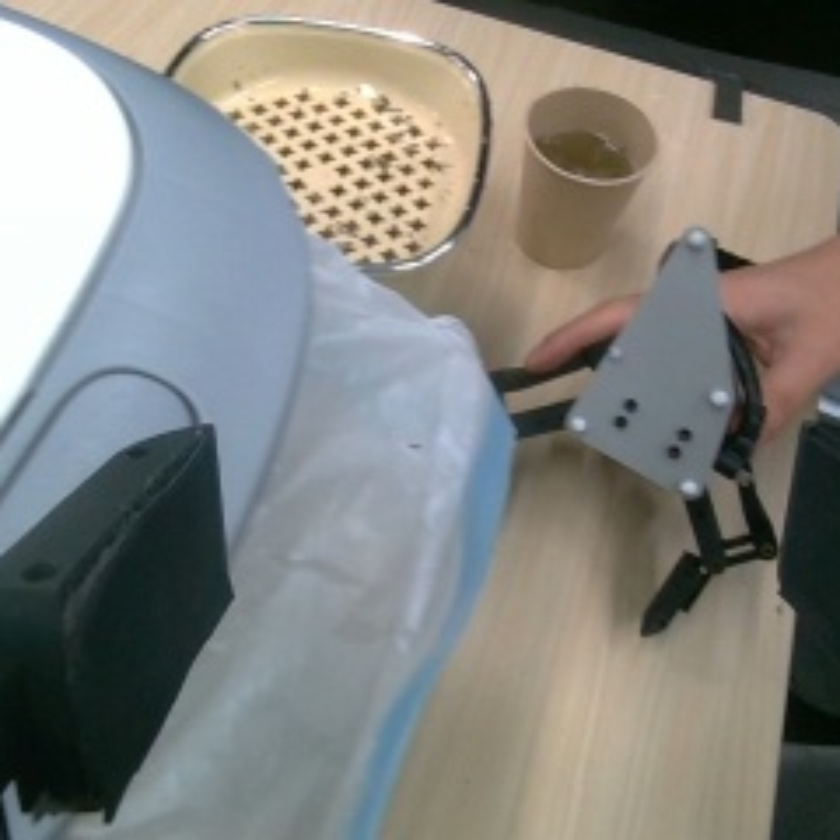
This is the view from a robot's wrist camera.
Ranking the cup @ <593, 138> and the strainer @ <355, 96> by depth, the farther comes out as the cup.
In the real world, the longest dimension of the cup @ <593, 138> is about 3.7 inches.
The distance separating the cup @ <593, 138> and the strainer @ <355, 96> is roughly 5.7 inches.
